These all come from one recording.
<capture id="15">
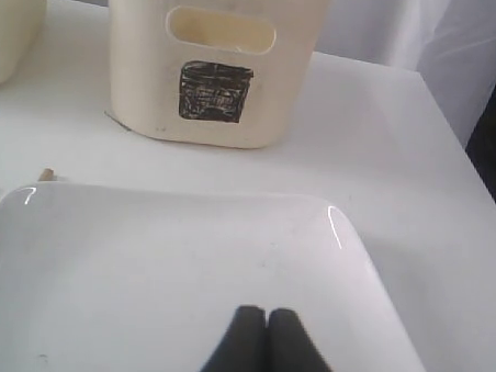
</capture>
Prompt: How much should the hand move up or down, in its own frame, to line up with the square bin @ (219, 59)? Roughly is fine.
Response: A correction of 3cm up.

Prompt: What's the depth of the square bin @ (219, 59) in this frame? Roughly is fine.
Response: Depth: 42cm.

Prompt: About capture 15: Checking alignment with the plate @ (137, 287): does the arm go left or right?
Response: Left, no doubt.

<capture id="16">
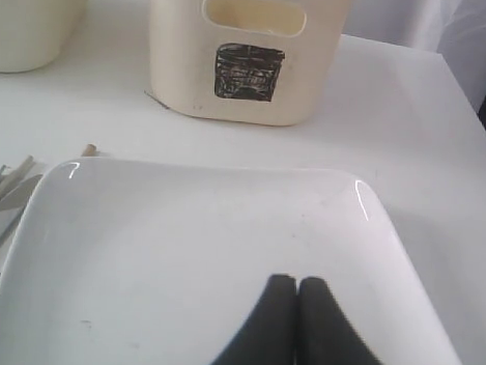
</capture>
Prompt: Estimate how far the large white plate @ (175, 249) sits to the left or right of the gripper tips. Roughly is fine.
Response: Maybe 8cm to the left.

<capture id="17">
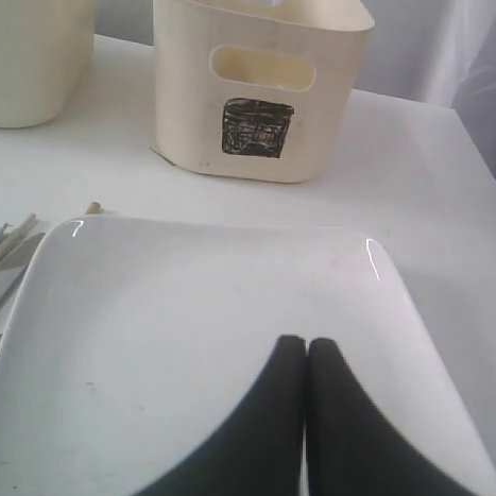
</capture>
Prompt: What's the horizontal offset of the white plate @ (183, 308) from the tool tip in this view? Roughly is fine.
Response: Should be 8cm to the left.

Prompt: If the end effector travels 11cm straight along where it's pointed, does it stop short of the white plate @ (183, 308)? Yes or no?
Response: yes

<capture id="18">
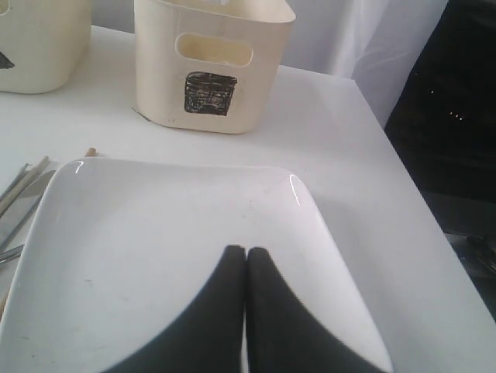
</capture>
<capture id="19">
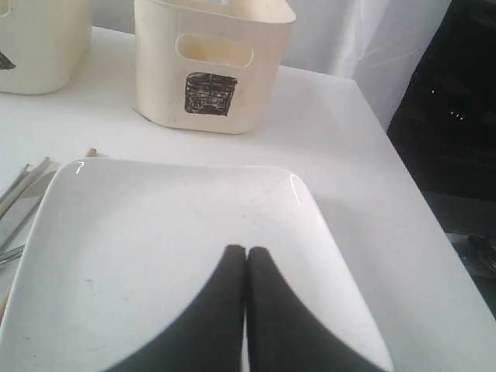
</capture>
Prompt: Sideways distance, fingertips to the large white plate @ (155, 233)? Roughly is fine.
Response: Around 8cm to the left.

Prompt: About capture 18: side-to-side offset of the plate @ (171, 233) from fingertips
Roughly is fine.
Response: I'd say 6cm to the left.

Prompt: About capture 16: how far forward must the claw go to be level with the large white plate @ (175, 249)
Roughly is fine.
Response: About 20cm along the axis.

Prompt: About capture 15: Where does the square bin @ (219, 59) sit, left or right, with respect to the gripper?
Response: Left.

